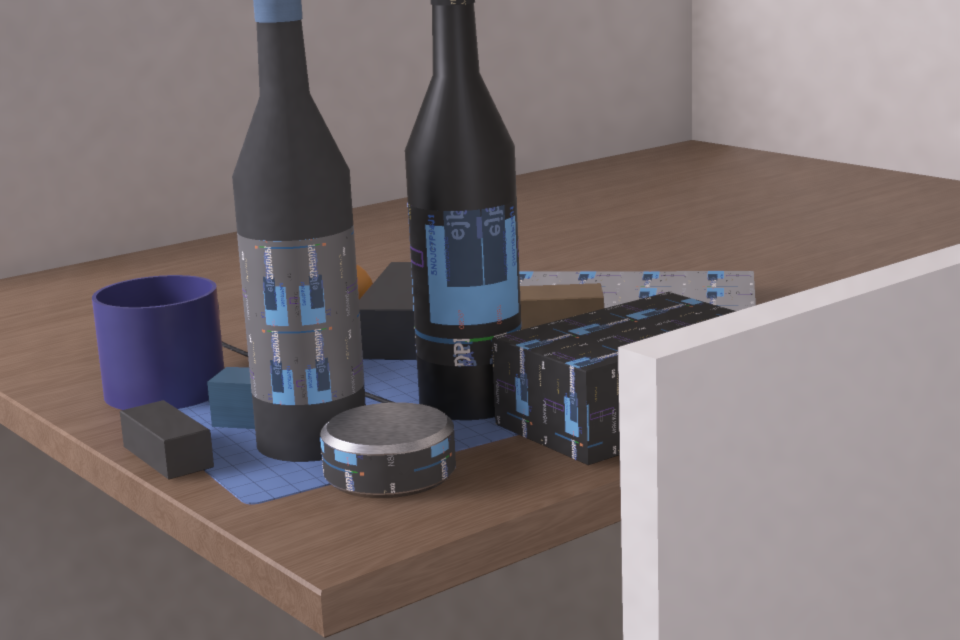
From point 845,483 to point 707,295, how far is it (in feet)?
2.070

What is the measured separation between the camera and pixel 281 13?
942 mm

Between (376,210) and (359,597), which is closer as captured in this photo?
(359,597)

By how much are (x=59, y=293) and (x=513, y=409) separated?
59.7cm

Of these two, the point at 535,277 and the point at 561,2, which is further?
the point at 561,2

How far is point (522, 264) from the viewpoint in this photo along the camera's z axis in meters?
1.475

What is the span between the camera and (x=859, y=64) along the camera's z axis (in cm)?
183.3

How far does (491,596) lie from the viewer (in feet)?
6.614

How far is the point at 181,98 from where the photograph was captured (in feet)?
5.216

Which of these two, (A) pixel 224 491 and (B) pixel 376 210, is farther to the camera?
(B) pixel 376 210

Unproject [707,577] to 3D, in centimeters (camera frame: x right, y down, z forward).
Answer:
(9.0, 10.2, 60.0)

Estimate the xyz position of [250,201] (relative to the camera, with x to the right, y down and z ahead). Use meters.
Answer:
(-0.145, -0.075, 0.960)

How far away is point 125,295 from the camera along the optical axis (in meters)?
1.163

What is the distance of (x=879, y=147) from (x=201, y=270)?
84.2cm

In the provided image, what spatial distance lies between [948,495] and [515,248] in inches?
16.75

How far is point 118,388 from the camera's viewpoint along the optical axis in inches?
43.81

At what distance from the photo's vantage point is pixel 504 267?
3.427ft

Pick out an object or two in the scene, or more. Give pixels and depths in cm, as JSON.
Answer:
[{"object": "can", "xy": [388, 450], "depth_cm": 92.8}, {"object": "mug", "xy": [158, 340], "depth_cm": 109.5}]
